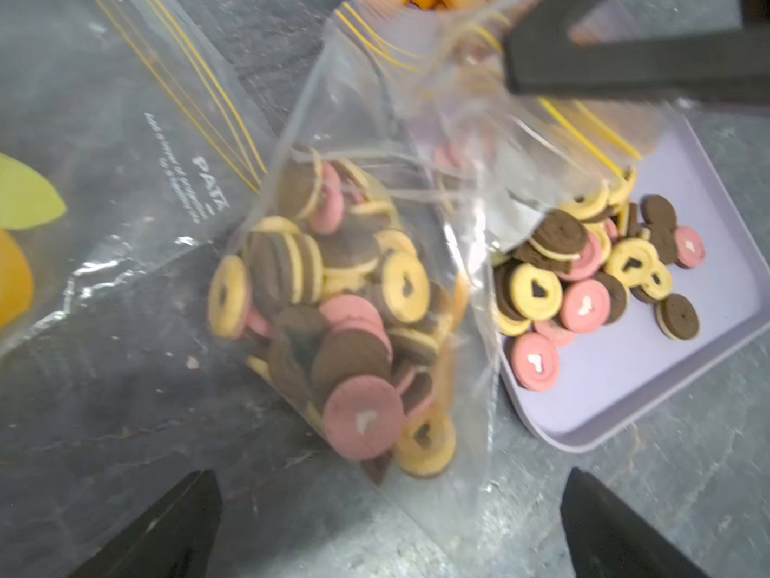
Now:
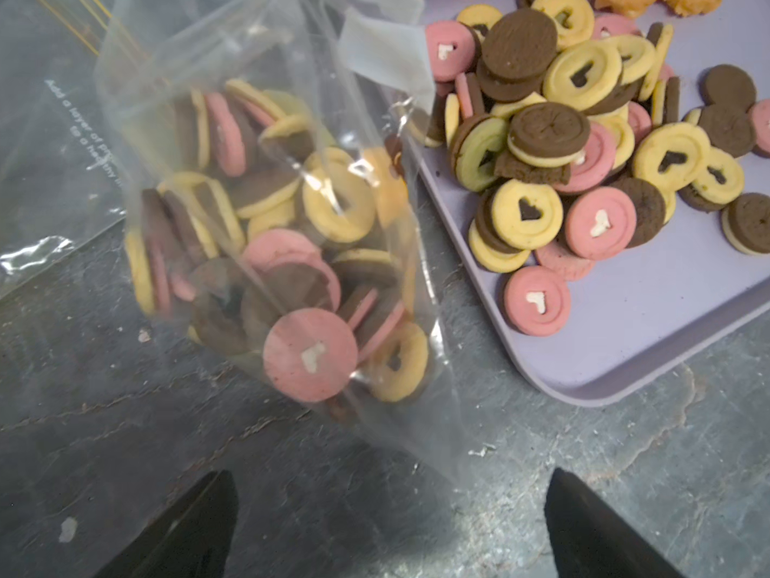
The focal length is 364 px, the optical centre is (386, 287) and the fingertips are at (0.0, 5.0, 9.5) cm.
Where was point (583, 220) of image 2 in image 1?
[574, 302]
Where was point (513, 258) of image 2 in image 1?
[520, 325]
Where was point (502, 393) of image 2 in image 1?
[504, 437]
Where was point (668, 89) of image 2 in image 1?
[630, 211]
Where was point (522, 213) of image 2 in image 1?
[533, 291]
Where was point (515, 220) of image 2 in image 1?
[528, 296]
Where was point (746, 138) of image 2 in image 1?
[672, 252]
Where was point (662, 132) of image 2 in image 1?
[627, 243]
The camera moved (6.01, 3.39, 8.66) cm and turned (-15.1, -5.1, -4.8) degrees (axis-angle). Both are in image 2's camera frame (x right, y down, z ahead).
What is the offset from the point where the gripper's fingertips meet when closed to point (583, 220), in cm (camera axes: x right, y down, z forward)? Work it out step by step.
Same point in image 1: (574, 302)
Lens distortion: small, but non-square pixels can throw off triangulation
Depth by eye ≈ 15.7 cm
Right of the camera ≈ 8.5 cm
Down from the camera ≈ -2.7 cm
Offset = (right, down, depth) − fingertips = (8.5, -2.7, 15.7) − (0.0, 5.0, 9.5) = (8.5, -7.7, 6.2) cm
Would closing now pinch that exact spot? no
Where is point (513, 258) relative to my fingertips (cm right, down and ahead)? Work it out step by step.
Same point in image 1: (520, 325)
Lens distortion: small, but non-square pixels can throw off triangulation
Depth by eye ≈ 16.5 cm
Right of the camera = (x − centre x) × depth ÷ focal length = (513 − 386) × 16.5 ÷ 364 = 5.8 cm
Down from the camera = (y − centre y) × depth ÷ focal length = (258 − 287) × 16.5 ÷ 364 = -1.3 cm
Offset = (right, down, depth) − fingertips = (5.8, -1.3, 16.5) − (0.0, 5.0, 9.5) = (5.8, -6.3, 7.0) cm
Would closing now pinch that exact spot? no
